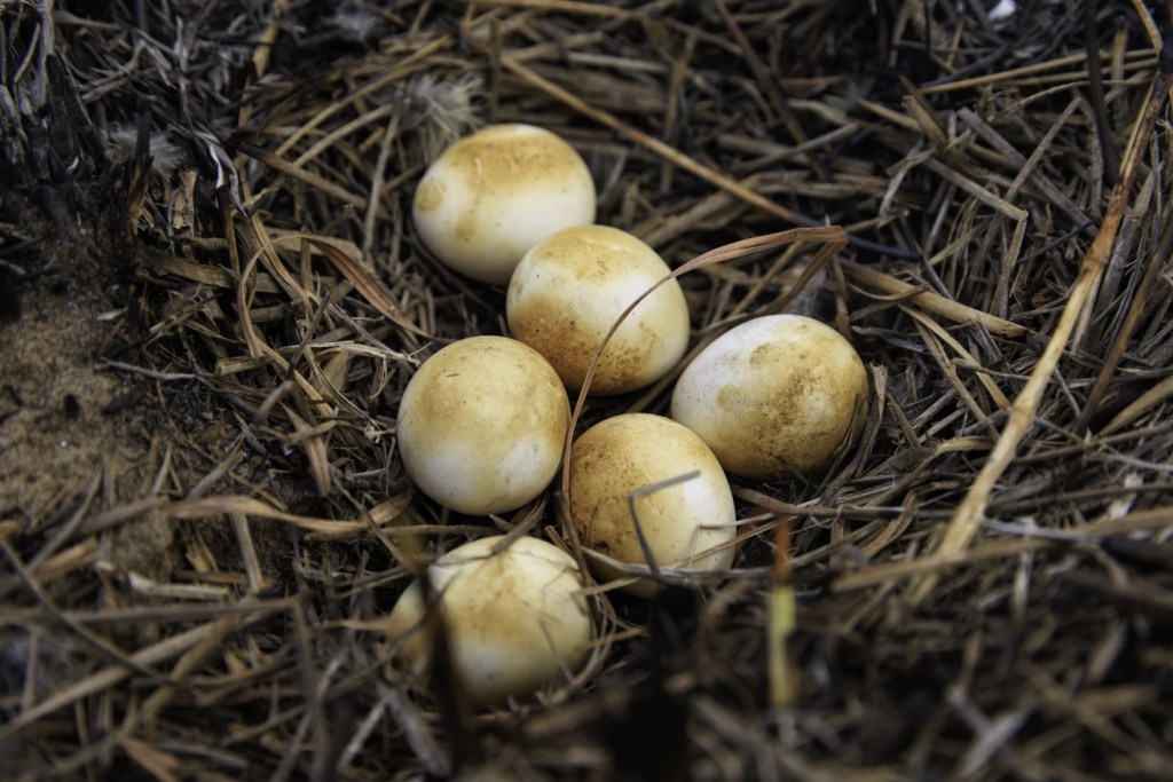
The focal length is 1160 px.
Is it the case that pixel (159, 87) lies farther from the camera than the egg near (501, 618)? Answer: yep
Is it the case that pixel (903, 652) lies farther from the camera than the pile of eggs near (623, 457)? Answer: nope
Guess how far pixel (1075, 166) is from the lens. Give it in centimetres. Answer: It's about 28.0 centimetres away.
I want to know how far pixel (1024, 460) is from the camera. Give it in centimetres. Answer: Maybe 23.4 centimetres.
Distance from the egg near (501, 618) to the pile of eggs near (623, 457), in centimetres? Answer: It's about 4.9 centimetres.
